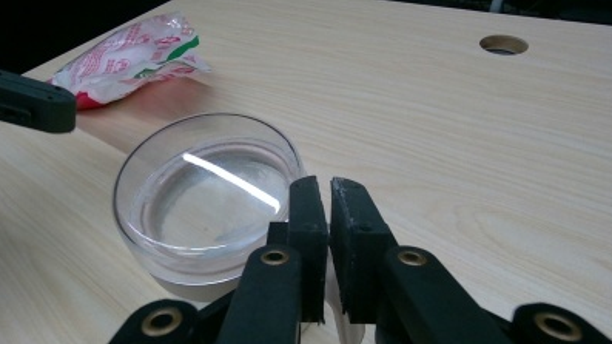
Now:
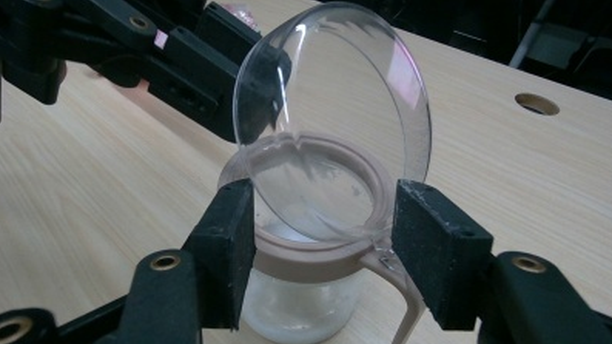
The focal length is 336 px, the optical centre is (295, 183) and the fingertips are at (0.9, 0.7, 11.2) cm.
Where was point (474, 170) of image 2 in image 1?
[438, 131]
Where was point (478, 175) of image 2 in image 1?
[443, 135]
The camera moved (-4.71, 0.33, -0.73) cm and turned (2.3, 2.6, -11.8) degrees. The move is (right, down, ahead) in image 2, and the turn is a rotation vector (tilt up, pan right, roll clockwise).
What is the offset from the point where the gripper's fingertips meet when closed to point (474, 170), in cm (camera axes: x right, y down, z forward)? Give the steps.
Match in image 1: (438, 131)
Lens distortion: small
Without the rotation = (438, 131) rotated by (-2.3, -2.6, 11.8) degrees = (426, 174)
Shift in x = 426 - 474 = -48 px
Pixels from centre = 426 - 295 = 131 px
Depth = (focal length * move right - pixels from centre * move ahead) / shift = (336 * (-4.71) - 131 * (-0.73)) / (-48) = (-1582.56 - (-95.63)) / (-48) = -1486.93 / (-48) = 31.0 cm
Right of the camera = (x - centre x) * depth / focal length = (474 - 295) * 31.0 / 336 = 16.5 cm
Down from the camera = (y - centre y) * depth / focal length = (170 - 183) * 31.0 / 336 = -1.2 cm
Offset = (right, down, depth) - fingertips = (16.5, -1.2, 31.0) - (0.9, 0.7, 11.2) = (15.6, -1.9, 19.8) cm
If I closed now, would that point be between the fingertips? no
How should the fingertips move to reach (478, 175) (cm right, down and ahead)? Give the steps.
Match in image 1: (443, 135)
Lens distortion: small
Without the rotation = (443, 135) rotated by (-2.3, -2.6, 11.8) degrees = (430, 178)
Shift in x = 430 - 478 = -48 px
Pixels from centre = 430 - 295 = 135 px
Depth = (focal length * move right - pixels from centre * move ahead) / shift = (336 * (-4.71) - 135 * (-0.73)) / (-48) = (-1582.56 - (-98.55)) / (-48) = -1484.01 / (-48) = 30.9 cm
Right of the camera = (x - centre x) * depth / focal length = (478 - 295) * 30.9 / 336 = 16.8 cm
Down from the camera = (y - centre y) * depth / focal length = (175 - 183) * 30.9 / 336 = -0.7 cm
Offset = (right, down, depth) - fingertips = (16.8, -0.7, 30.9) - (0.9, 0.7, 11.2) = (15.9, -1.4, 19.7) cm
If I closed now, would that point be between the fingertips? no
